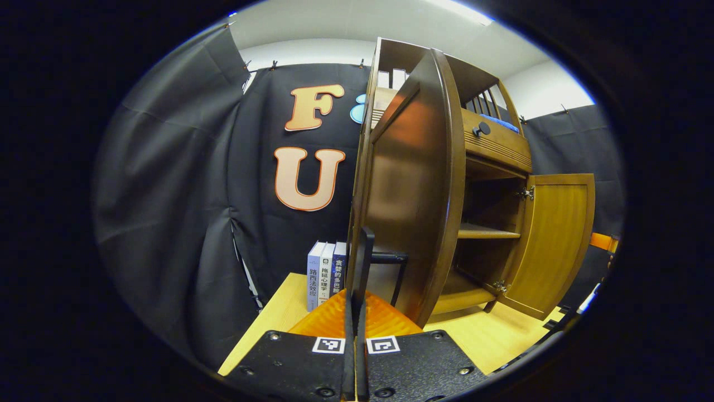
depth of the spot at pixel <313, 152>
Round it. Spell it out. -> seventy-five centimetres
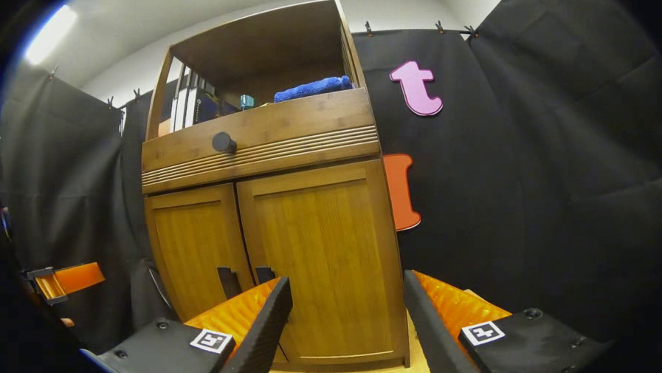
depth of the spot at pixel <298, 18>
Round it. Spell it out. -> fifty-nine centimetres
